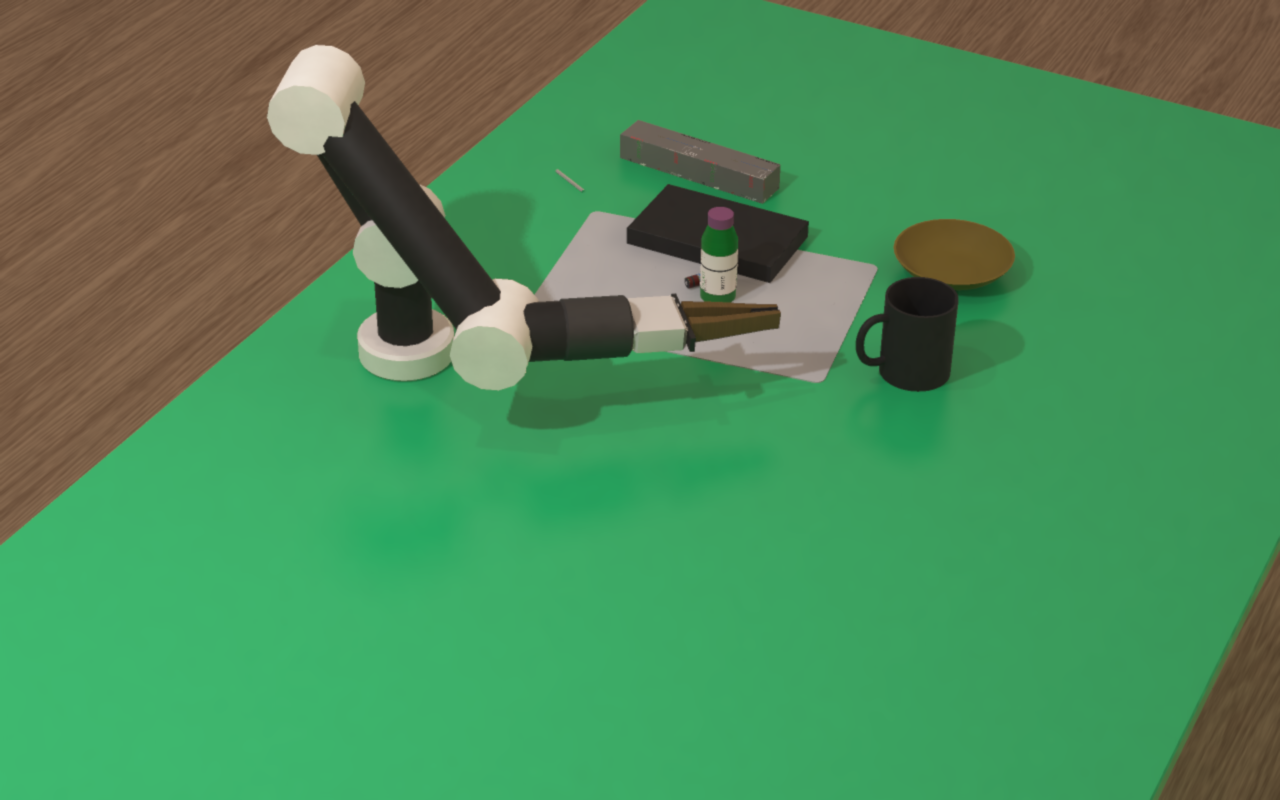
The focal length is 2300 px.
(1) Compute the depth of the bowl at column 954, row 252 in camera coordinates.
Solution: 2.84 m
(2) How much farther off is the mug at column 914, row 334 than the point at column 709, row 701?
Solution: 0.36 m
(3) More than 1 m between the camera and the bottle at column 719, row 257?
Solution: Yes
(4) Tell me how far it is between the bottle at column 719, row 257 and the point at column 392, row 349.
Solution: 0.40 m
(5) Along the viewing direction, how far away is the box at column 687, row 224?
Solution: 2.84 m
